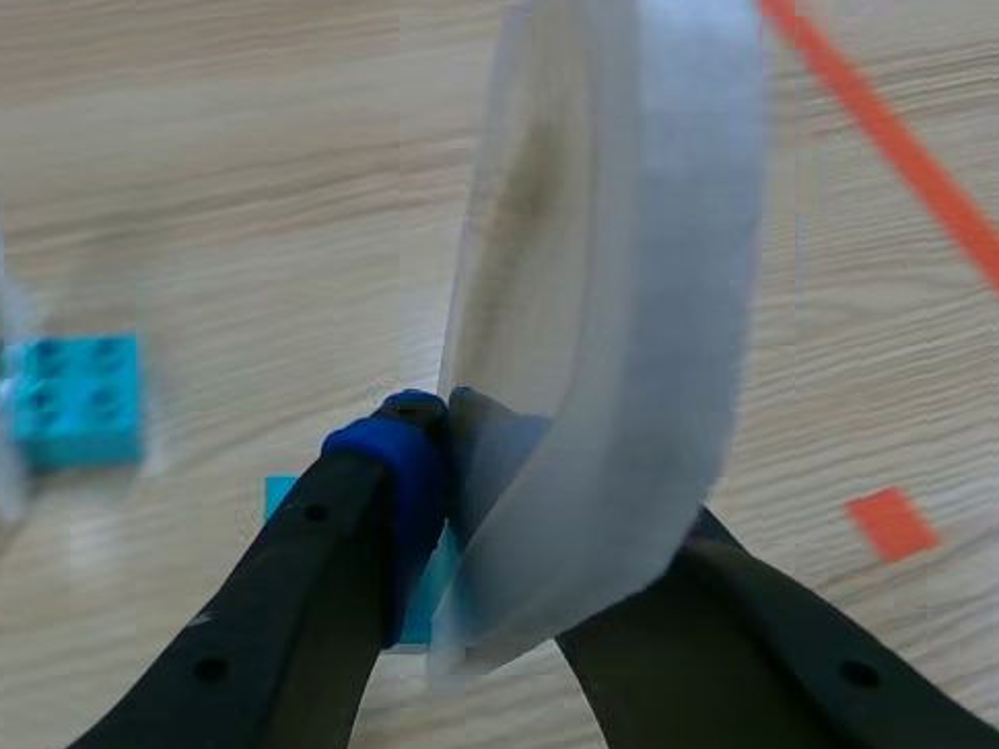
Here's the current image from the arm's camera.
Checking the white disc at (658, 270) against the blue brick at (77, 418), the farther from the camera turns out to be the blue brick.
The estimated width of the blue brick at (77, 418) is 35 mm.
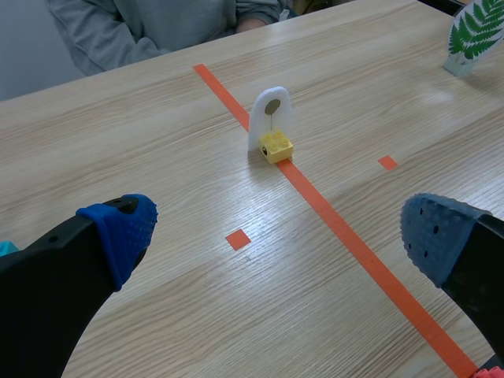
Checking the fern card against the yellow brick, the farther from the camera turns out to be the fern card.
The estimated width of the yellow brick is 36 mm.
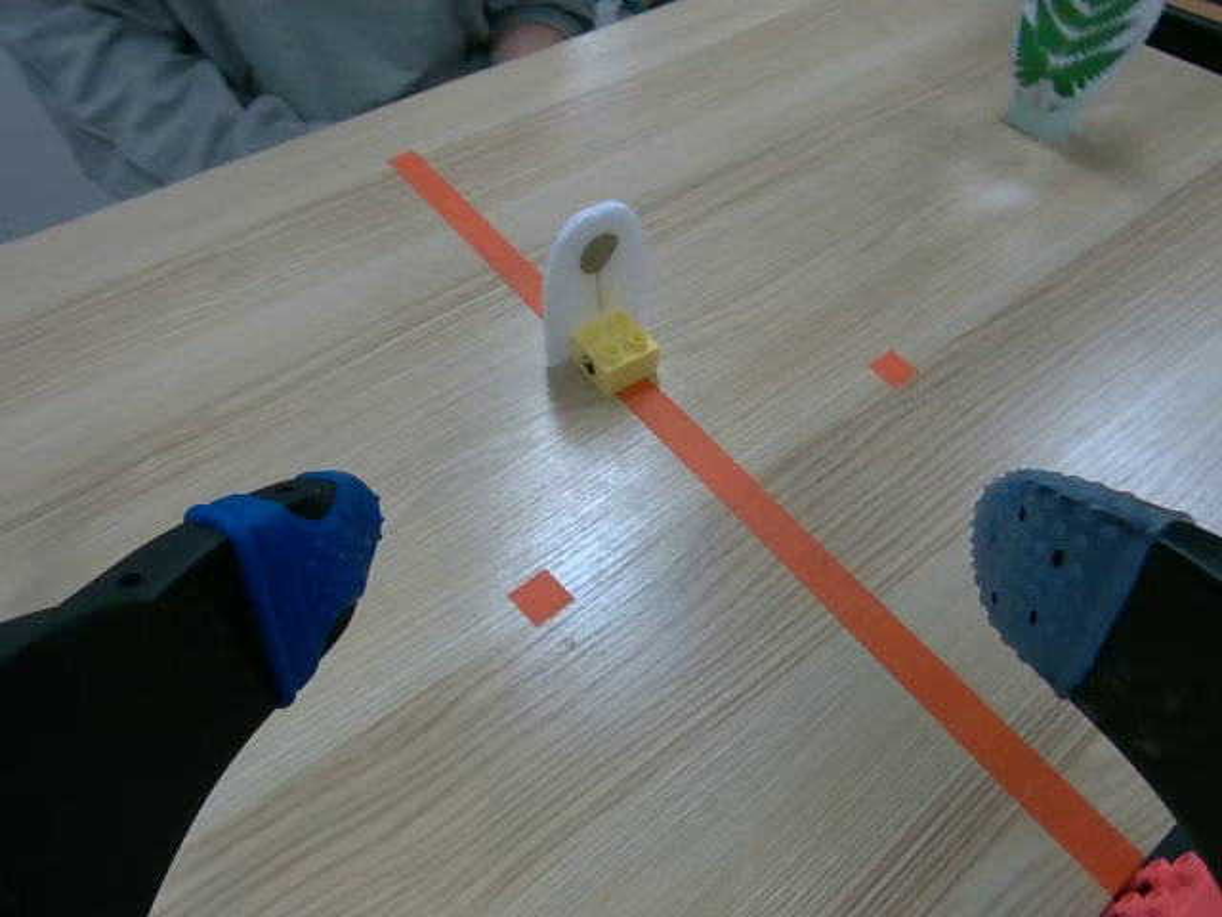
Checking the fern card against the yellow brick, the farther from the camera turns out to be the fern card.
